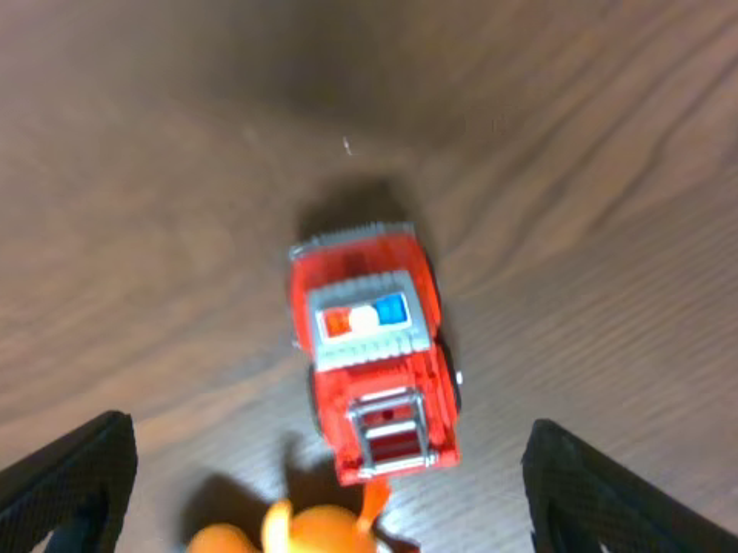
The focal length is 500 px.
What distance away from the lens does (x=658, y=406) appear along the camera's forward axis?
0.789ft

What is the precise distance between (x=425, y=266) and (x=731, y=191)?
14.8 centimetres

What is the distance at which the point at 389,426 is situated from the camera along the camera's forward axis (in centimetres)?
18.2

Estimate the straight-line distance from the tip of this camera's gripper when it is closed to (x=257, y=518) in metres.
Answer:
0.176

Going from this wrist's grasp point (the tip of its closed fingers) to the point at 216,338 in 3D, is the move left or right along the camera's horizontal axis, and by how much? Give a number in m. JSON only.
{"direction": "left", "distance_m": 0.066}

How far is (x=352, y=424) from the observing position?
0.182 meters

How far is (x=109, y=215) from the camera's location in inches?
9.28

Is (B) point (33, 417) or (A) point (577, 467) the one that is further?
(B) point (33, 417)

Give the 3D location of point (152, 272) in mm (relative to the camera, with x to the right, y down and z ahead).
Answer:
(-107, -2, 237)

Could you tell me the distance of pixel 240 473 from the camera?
0.241 meters

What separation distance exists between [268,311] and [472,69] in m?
0.148

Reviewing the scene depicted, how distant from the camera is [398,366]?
17.6 cm

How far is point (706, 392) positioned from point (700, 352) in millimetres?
18

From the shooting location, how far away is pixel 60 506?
6.8 cm

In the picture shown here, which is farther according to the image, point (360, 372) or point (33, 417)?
point (33, 417)

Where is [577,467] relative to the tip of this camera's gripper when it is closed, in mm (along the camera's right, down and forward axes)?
(40, -6, -17)

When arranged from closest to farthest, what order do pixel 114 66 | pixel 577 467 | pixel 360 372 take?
pixel 577 467
pixel 360 372
pixel 114 66

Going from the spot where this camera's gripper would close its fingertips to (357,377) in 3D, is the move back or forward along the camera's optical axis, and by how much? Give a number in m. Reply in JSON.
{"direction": "forward", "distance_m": 0.082}

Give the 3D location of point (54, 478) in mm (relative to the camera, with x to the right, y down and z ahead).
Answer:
(-44, 29, 66)

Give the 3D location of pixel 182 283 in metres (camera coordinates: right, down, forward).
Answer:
(-0.092, 0.003, 0.237)

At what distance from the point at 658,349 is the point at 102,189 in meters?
0.275

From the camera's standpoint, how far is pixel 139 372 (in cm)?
23.9

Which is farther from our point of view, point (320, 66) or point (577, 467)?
point (320, 66)

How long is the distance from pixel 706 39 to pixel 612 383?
0.160 metres

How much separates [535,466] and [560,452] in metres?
0.011

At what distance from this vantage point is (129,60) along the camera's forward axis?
9.18 inches

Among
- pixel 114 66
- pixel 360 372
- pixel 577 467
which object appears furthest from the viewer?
pixel 114 66
